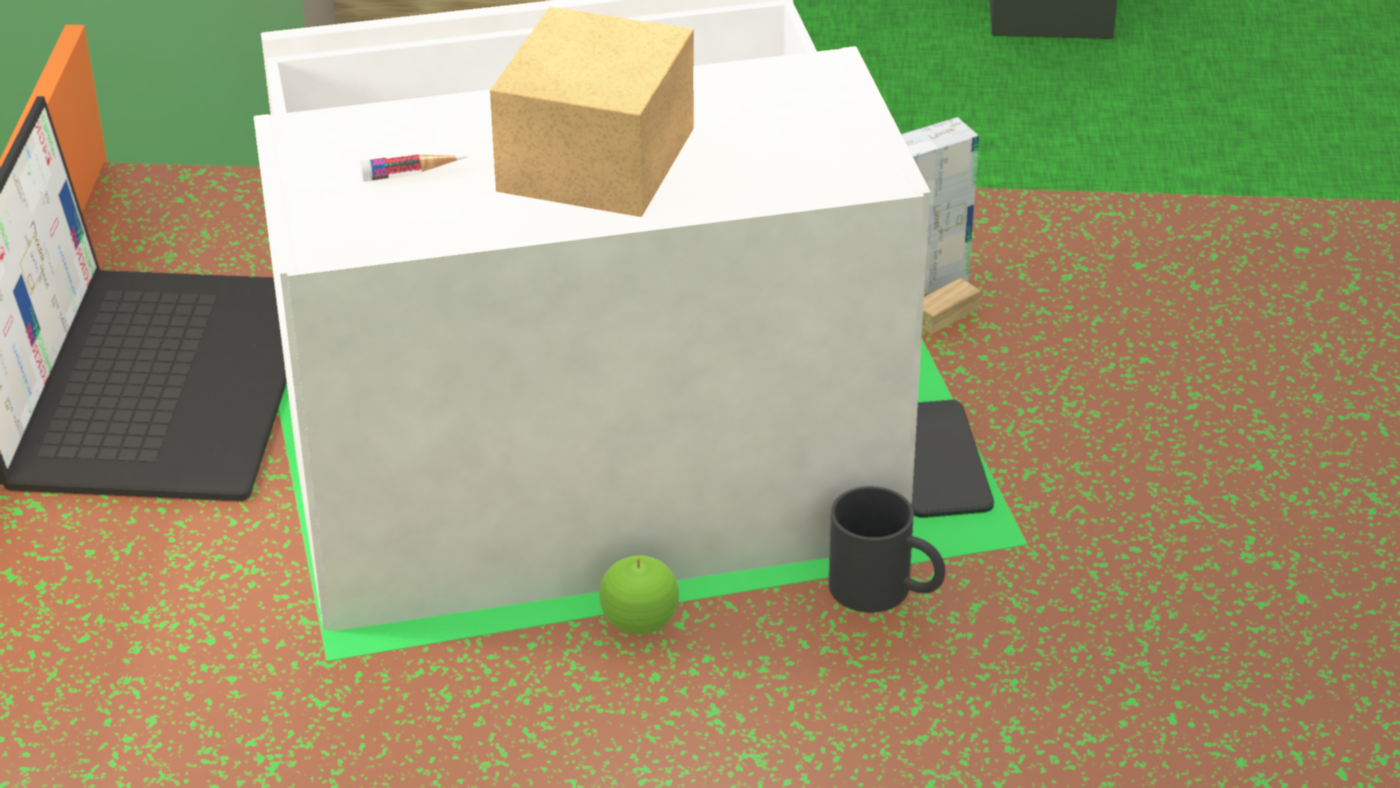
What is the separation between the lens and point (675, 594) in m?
2.285

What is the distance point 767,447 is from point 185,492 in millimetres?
551

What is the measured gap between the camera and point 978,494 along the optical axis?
95.99 inches

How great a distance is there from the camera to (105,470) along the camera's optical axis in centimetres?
246.5

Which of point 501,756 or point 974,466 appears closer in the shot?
point 501,756

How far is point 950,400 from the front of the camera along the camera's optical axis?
2547mm

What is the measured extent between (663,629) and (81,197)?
897mm

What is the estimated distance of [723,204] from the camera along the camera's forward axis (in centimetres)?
215.4

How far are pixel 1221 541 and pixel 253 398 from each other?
35.96 inches

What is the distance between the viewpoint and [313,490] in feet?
7.272

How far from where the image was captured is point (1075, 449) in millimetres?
2503

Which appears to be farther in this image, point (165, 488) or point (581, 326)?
point (165, 488)

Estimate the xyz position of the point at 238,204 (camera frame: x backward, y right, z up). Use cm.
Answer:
(-283.1, -48.8, 20.0)

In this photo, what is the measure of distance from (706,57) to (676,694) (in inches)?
24.22

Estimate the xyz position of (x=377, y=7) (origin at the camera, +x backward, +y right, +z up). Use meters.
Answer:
(-3.734, -0.450, 0.539)

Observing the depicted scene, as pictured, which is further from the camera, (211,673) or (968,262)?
(968,262)

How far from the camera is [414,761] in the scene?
2.188m
